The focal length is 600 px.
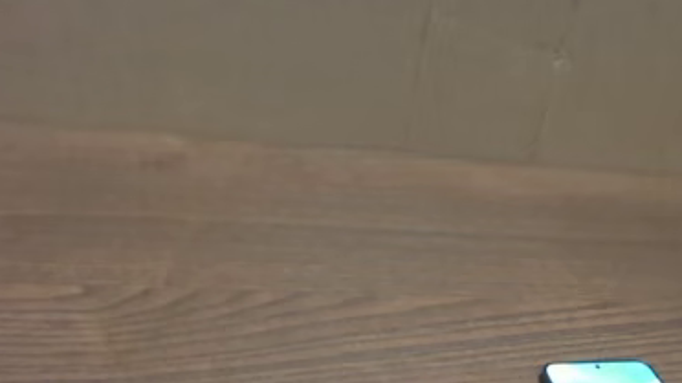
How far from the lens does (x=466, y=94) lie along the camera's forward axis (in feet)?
2.006

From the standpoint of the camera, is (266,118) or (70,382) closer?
(70,382)

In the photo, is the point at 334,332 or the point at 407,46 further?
the point at 407,46

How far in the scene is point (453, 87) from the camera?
1.991 feet

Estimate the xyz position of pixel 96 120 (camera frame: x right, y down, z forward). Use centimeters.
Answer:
(-22.9, -6.6, 59.5)

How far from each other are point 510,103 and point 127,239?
395 millimetres

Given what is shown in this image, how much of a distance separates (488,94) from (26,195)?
42.7cm

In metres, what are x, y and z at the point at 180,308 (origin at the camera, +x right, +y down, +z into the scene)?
(-0.098, 0.073, 0.377)

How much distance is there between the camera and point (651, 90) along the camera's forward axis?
624 millimetres

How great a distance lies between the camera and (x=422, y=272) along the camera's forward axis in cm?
44.1

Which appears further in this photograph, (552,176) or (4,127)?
(552,176)

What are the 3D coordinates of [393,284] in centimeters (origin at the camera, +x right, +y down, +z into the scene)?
(3.8, 6.7, 42.2)

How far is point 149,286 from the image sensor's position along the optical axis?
39.4cm

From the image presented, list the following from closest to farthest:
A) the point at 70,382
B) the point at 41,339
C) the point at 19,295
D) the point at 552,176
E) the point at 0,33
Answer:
the point at 70,382, the point at 41,339, the point at 19,295, the point at 0,33, the point at 552,176

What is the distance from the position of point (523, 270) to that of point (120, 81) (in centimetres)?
40.3

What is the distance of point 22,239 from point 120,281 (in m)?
0.085

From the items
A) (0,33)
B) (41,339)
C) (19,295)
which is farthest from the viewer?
(0,33)

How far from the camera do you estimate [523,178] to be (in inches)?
24.28

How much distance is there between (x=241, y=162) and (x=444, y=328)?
275 millimetres

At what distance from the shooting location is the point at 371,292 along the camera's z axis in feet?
1.348

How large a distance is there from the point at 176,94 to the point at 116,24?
0.077 m

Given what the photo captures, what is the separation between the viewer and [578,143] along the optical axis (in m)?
0.643

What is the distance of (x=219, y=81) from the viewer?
0.588m
